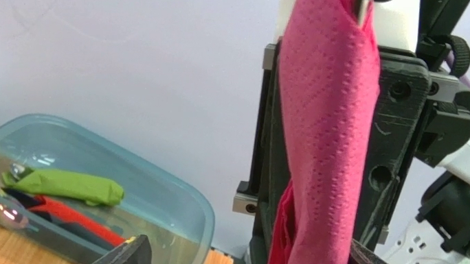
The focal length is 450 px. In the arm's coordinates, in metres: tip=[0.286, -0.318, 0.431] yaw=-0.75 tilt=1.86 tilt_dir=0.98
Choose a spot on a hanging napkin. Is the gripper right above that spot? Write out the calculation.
Hanging napkin: pixel (320, 148)
Going straight down, the gripper lands: below the image
Offset right in the image ≈ -0.003 m
Offset up in the image ≈ -0.018 m, ignoring height (the point only appears above the landing spot because of the viewpoint)
Image right, in the arm's axes = (cos(yaw), sin(yaw)) = (cos(-0.75), sin(-0.75)) = (0.732, -0.682)
Image up, in the arm's axes = (-sin(yaw), cos(yaw)) = (0.682, 0.732)
Move = offset right × image right + offset up × image up = -0.003 × (0.732, -0.682) + (-0.018) × (0.682, 0.732) = (-0.014, -0.011) m
New position = tip + move = (0.286, -0.318) + (-0.014, -0.011) = (0.272, -0.329) m
Distance to move = √((-0.014)² + (-0.011)²) = 0.018 m
Lined up (within 0.02 m)? 0.018 < 0.02, so yes
